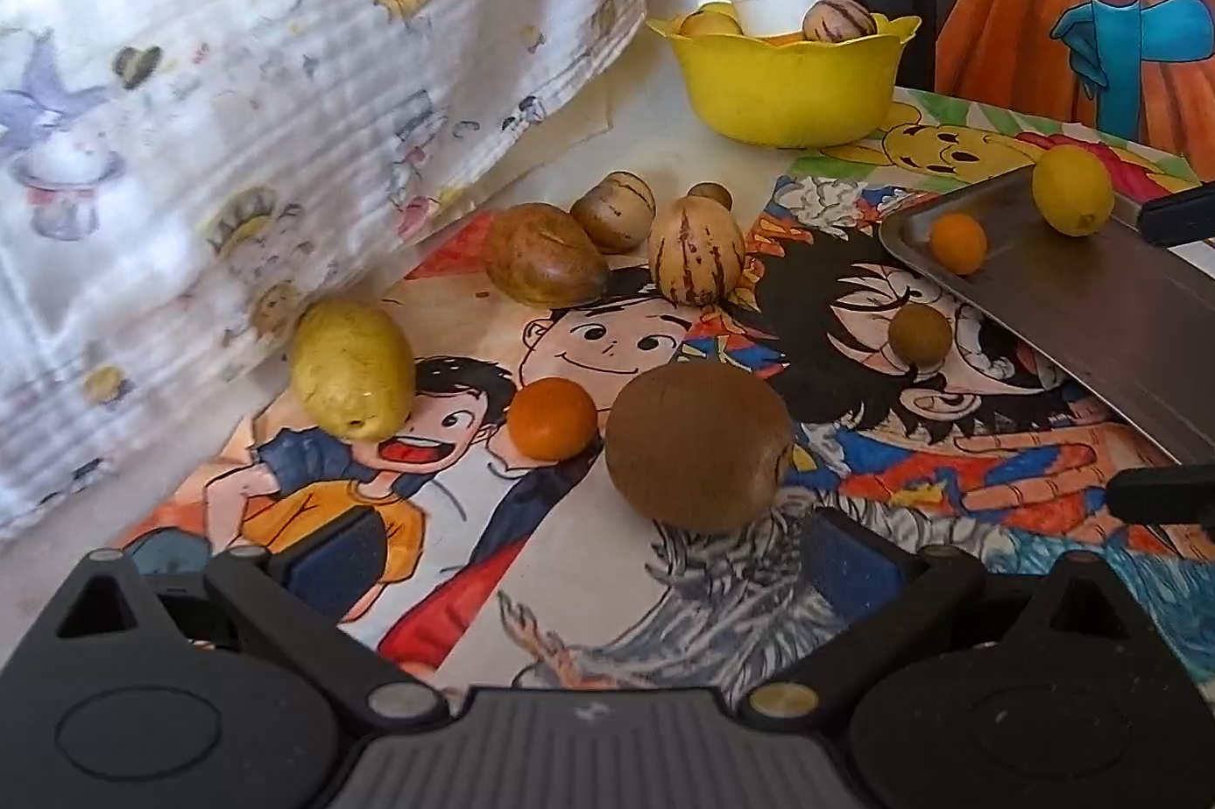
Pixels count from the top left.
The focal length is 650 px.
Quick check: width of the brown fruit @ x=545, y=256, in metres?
Looks like 0.066 m.
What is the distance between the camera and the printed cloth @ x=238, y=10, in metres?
The camera is 0.181 m from the printed cloth @ x=238, y=10.
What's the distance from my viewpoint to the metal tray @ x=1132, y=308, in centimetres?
That's 26.1 cm.
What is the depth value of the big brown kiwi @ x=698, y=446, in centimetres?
Depth: 19.3 cm.
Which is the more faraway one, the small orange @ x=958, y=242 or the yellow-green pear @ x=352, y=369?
My answer is the small orange.
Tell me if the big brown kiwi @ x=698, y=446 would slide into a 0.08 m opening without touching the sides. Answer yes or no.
yes
